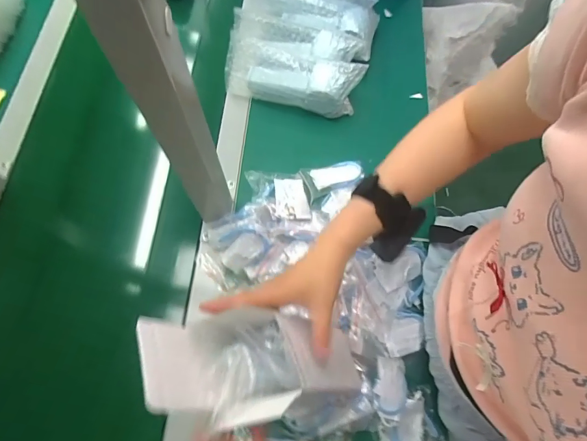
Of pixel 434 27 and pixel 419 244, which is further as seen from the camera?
pixel 434 27

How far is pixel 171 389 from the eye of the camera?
0.267 meters

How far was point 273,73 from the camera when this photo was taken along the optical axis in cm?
56.2

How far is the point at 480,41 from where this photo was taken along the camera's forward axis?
1073mm

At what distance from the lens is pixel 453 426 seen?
0.399 metres

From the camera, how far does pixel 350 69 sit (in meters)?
0.541

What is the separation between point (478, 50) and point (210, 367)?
1184mm

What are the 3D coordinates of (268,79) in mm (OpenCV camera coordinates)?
(-39, -217, 567)

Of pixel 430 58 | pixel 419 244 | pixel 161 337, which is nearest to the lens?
pixel 161 337

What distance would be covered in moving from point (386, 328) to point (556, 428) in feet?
0.864

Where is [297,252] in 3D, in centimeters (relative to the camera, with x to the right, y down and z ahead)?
(0.5, 4.2, 48.5)

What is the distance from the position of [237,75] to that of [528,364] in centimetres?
52.3

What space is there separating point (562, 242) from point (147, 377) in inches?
10.68

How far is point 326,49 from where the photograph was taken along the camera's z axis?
56.9cm

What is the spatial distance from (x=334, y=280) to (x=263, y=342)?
8.8 centimetres

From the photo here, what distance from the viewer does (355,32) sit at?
0.592 metres

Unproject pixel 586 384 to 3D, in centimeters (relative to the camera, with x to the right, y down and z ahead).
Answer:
(14.1, 7.9, 17.7)

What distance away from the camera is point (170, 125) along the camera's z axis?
312mm

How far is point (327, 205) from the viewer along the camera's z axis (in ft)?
1.721

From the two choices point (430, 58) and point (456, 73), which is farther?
point (456, 73)

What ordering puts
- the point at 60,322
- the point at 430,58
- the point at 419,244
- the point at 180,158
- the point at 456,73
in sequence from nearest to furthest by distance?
the point at 180,158, the point at 419,244, the point at 60,322, the point at 430,58, the point at 456,73

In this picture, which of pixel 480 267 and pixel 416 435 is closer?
pixel 480 267

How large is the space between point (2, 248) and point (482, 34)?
4.152 feet
